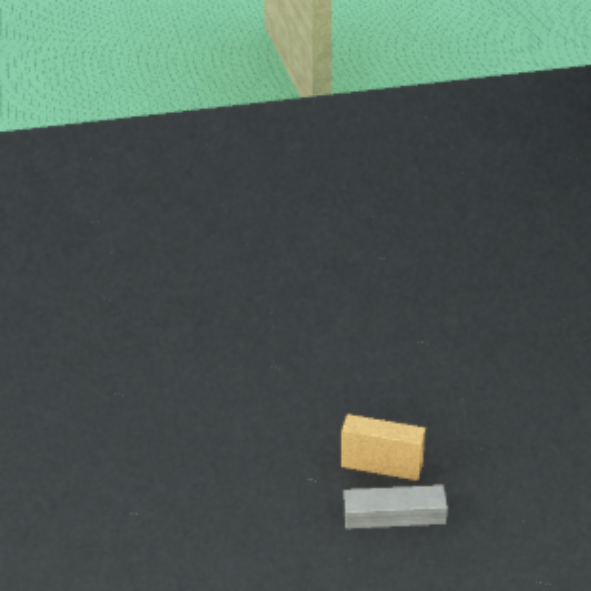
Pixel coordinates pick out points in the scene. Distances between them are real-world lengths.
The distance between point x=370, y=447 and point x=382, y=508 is 72 mm.
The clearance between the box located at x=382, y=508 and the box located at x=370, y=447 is 29 mm.
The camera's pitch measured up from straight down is 53 deg.
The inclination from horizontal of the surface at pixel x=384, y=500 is 2 deg.
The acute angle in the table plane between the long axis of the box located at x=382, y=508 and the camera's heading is 90 deg.
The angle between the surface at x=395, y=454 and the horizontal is 90 deg.
